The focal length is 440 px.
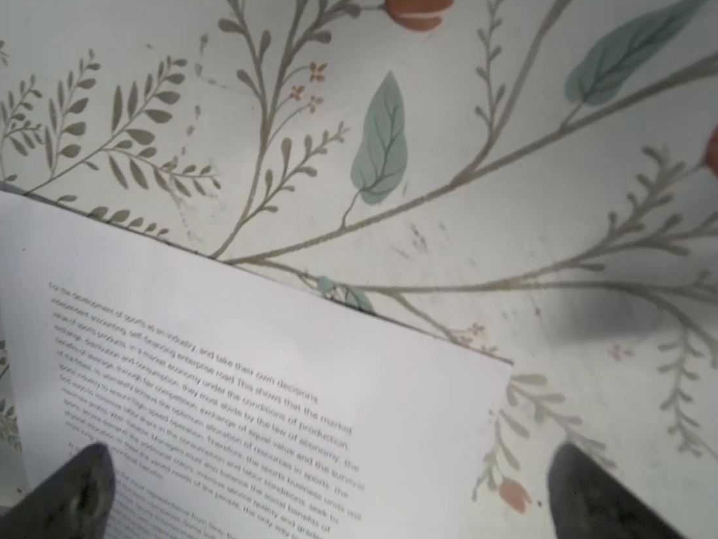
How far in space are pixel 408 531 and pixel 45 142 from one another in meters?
0.18

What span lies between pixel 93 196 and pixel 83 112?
0.03 meters

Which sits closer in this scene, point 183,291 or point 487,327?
point 487,327

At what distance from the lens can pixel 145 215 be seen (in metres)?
0.15

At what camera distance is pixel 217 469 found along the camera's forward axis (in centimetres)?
18.2

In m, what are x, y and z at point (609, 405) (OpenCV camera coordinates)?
(0.062, 0.031, 0.118)

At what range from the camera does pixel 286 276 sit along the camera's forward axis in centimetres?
13.7

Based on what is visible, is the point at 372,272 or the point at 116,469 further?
the point at 116,469

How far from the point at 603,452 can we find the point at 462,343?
0.04m

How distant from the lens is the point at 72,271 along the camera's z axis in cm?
17.2

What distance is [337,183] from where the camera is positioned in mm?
120

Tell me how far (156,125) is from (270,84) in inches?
1.74

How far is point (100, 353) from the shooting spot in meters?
0.18

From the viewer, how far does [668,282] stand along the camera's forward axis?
4.05 inches

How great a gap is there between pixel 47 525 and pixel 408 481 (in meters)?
0.10

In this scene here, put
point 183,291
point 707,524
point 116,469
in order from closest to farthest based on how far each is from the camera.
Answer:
1. point 707,524
2. point 183,291
3. point 116,469

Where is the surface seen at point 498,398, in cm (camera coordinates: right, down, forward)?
(3.8, 3.3, 12.8)

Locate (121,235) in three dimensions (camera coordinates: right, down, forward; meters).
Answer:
(-0.087, -0.012, 0.155)

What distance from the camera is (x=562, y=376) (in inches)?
4.70

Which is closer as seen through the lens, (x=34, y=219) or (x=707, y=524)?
(x=707, y=524)

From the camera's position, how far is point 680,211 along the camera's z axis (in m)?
0.10

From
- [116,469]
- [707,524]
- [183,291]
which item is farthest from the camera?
[116,469]

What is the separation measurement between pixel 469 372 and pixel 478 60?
77 mm
